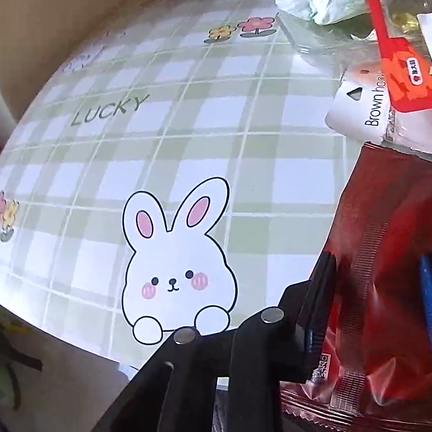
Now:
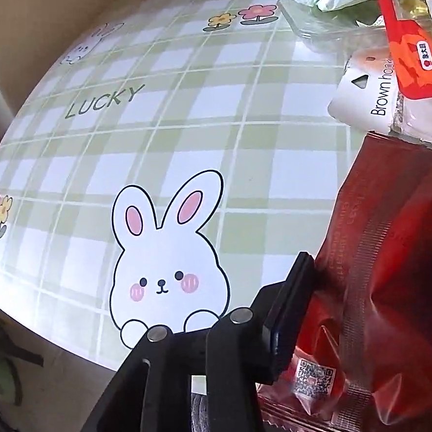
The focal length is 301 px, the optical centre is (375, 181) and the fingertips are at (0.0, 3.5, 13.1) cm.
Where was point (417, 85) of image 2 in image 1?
[407, 99]
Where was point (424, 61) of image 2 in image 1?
[413, 77]
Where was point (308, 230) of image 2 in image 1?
[308, 232]
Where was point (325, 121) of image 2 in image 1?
[322, 132]
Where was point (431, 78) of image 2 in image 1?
[420, 93]
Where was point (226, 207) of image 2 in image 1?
[232, 211]
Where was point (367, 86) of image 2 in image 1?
[361, 98]
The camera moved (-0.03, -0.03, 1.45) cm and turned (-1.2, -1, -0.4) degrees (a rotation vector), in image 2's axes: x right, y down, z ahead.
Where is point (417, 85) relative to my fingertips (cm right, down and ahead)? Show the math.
Same point in image 1: (407, 99)
Lens distortion: small
Corrected for the turn = (407, 99) rotated by (1.2, 1, 0.4) degrees = (413, 92)
Disparity in y = 92 - 85 = 7 px, too small to triangulate
Depth: about 14.1 cm
Right of the camera: about 2.0 cm
Down from the camera: about -4.7 cm
From the fingertips = (right, down, depth) - fingertips = (2.0, -4.7, 14.1) - (0.0, 3.5, 13.1) = (2.0, -8.2, 1.0) cm
Between the fingers? no
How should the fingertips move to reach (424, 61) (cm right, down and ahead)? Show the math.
Same point in image 1: (413, 77)
Lens distortion: too large to triangulate
Depth: about 14.3 cm
Right of the camera: about 2.5 cm
Down from the camera: about -6.1 cm
From the fingertips = (right, down, depth) - fingertips = (2.5, -6.1, 14.3) - (0.0, 3.5, 13.1) = (2.5, -9.6, 1.2) cm
Between the fingers? no
